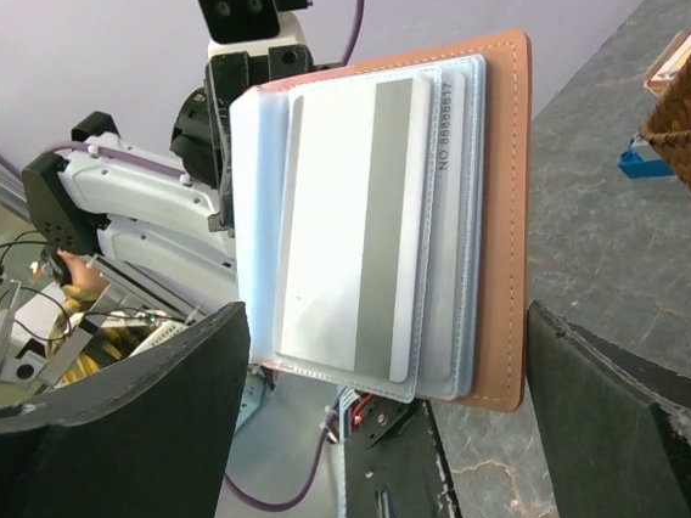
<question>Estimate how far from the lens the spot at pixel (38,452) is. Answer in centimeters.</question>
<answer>6.3 cm</answer>
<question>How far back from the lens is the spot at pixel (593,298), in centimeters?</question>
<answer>39.5 cm</answer>
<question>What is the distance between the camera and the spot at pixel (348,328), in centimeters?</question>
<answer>15.4 cm</answer>
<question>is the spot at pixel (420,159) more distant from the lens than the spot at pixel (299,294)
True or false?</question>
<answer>false</answer>
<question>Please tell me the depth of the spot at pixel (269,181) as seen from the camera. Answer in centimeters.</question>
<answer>17.9 cm</answer>
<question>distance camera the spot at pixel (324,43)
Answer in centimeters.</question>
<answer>75.3 cm</answer>
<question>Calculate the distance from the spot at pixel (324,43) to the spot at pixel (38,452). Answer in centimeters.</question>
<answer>76.6 cm</answer>
